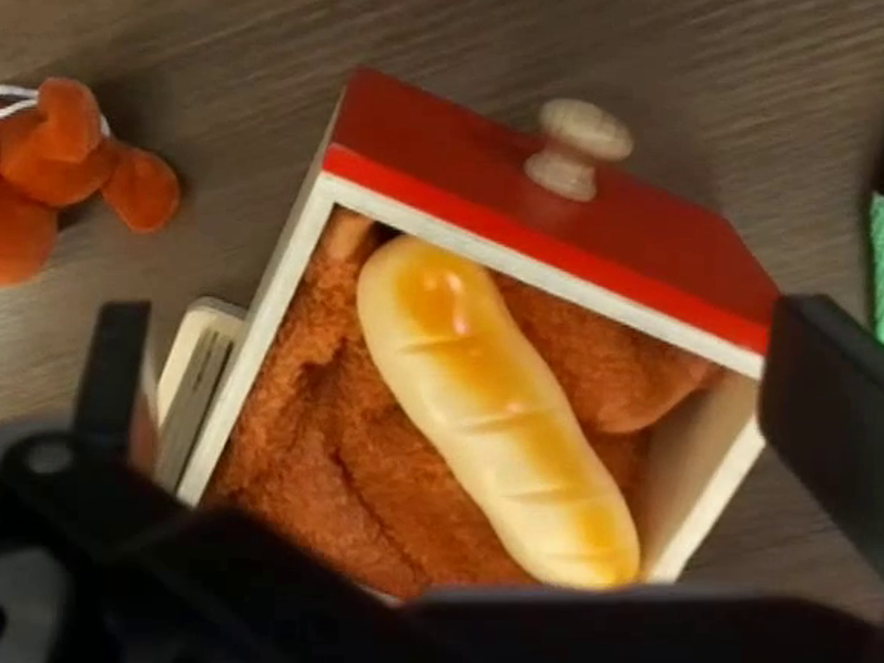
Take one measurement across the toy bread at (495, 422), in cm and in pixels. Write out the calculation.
True span ~ 3.1 cm
Edge pixels: (441, 457), (559, 383)
Span in the image = sqrt((559 - 441)**2 + (457 - 383)**2) = 139 px
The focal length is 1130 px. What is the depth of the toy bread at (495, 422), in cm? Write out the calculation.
Distance = focal length * true span / span in the image = 1130 * 3.1 / 139 = 25.2 cm
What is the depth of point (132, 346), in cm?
13.9
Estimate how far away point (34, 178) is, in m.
0.320
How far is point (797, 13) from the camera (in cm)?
29.3
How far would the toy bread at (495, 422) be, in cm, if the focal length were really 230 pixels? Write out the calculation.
Distance = focal length * true span / span in the image = 230 * 3.1 / 139 = 5.1 cm
